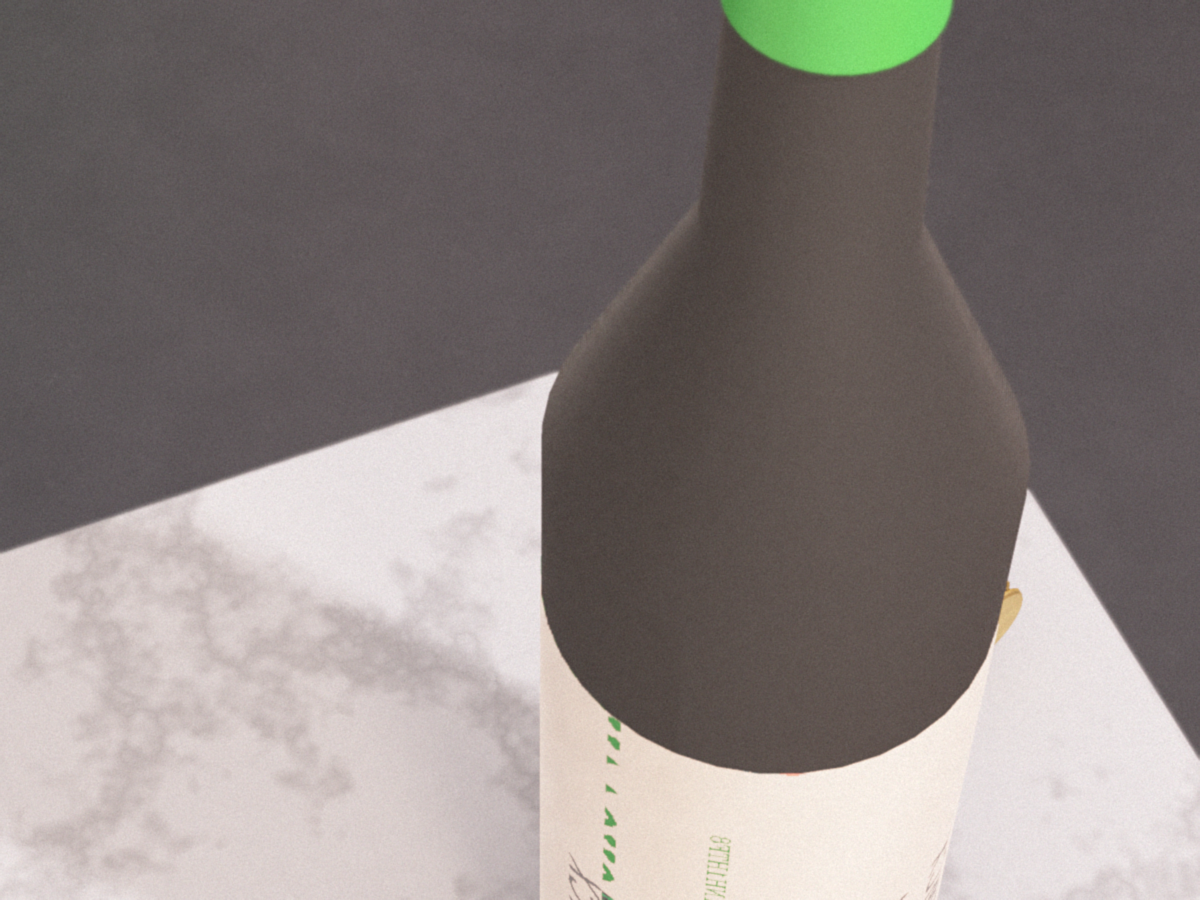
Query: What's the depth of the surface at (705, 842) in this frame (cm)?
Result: 49.1
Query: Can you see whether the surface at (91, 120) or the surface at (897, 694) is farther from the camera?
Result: surface at (91, 120)
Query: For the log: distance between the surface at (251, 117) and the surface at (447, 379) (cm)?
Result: 24.9
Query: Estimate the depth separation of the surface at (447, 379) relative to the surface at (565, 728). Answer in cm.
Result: 129.2
